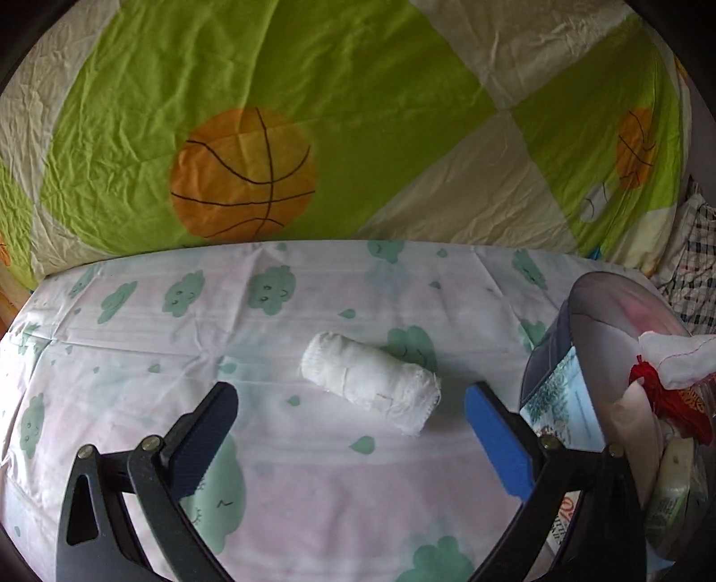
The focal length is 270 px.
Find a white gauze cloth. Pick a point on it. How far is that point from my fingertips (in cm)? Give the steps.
Where the fingertips would meet: pixel (349, 377), depth: about 13.1 cm
White gauze cloth: pixel (374, 380), depth: about 13.8 cm
Forward = object depth - fingertip depth = 13.8 - 13.1 = 0.7 cm
Right of the fingertips: about 1.3 cm
Down from the fingertips: about 0.4 cm
Total distance = sqrt(forward^2 + right^2 + down^2) = sqrt(0.7^2 + 1.3^2 + 0.4^2) = 1.5 cm
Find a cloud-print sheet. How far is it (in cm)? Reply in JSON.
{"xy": [317, 489], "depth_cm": 11.8}
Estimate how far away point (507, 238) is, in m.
0.31
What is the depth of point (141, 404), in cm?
14.1
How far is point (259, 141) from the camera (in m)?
0.19
